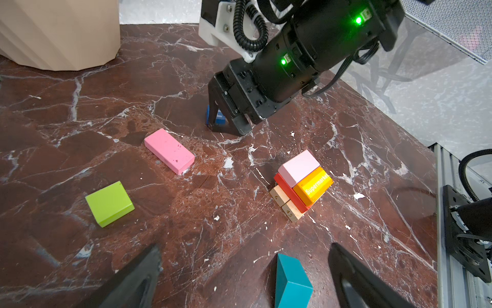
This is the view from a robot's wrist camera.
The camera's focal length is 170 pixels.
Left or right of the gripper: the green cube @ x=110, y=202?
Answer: left
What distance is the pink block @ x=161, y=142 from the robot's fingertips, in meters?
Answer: 0.182 m away.
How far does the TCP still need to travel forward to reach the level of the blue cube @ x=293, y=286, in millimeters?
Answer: Looks like 36 mm.
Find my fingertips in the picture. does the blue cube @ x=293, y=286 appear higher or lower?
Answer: In the picture, the blue cube @ x=293, y=286 appears lower than the fingertips.
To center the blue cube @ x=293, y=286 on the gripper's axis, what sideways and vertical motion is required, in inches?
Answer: Aligning the claw with the blue cube @ x=293, y=286 in the gripper's frame takes 1.9 in right and 3.9 in down.
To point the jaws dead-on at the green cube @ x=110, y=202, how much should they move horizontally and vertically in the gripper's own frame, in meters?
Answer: Aligning the claw with the green cube @ x=110, y=202 in the tool frame takes 0.132 m left and 0.030 m down.
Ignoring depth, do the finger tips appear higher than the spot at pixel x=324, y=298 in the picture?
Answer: Yes.
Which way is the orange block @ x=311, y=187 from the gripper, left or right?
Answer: Pretty sure it's right.
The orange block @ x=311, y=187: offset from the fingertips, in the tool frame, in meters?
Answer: The TCP reaches the orange block @ x=311, y=187 after a tool-frame translation of 0.090 m right, 0.052 m down and 0.122 m forward.
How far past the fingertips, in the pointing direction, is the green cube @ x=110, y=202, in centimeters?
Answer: About 7.3 cm.
